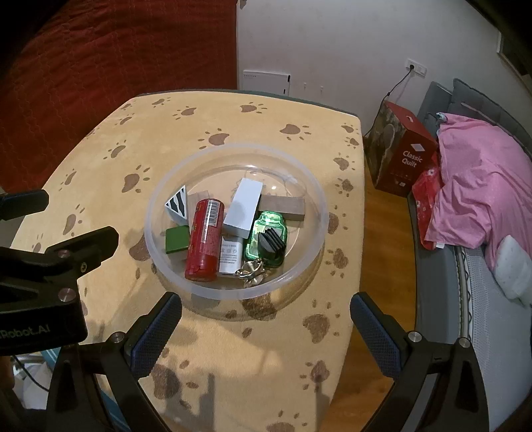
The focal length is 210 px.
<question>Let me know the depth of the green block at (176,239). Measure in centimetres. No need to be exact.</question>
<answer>21</answer>
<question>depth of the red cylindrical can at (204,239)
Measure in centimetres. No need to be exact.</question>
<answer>20</answer>
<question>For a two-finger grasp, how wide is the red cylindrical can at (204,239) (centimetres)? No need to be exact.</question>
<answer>3</answer>
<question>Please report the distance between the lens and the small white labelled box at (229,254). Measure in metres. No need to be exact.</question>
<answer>0.21</answer>
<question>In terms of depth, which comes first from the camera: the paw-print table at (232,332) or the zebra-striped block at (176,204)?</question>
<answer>paw-print table</answer>
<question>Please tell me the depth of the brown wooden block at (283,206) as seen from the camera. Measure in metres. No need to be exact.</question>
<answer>0.25</answer>
